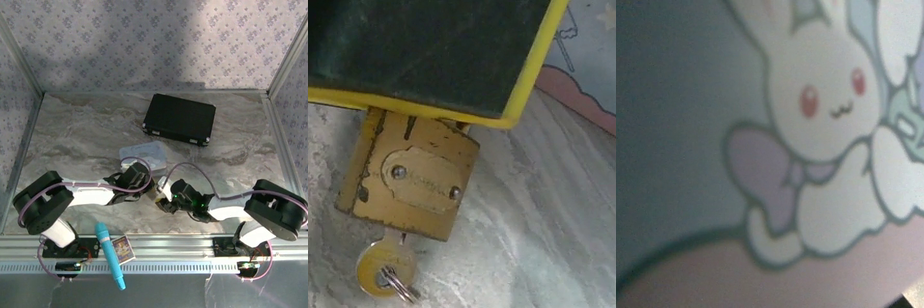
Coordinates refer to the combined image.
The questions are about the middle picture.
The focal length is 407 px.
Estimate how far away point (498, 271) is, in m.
0.109
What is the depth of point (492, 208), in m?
0.116
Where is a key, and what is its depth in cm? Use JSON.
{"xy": [382, 271], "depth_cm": 10.1}
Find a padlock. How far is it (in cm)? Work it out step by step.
Pixel: (413, 177)
Edges: (353, 153), (465, 189)
Size in the image = √((465 − 353)² + (189 − 153)²) = 118 px
Actual size ≈ 2.8 cm
Depth = focal length × actual size ÷ size in the image = 407 × 2.8 ÷ 118 = 9.7 cm
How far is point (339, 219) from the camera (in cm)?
11.6
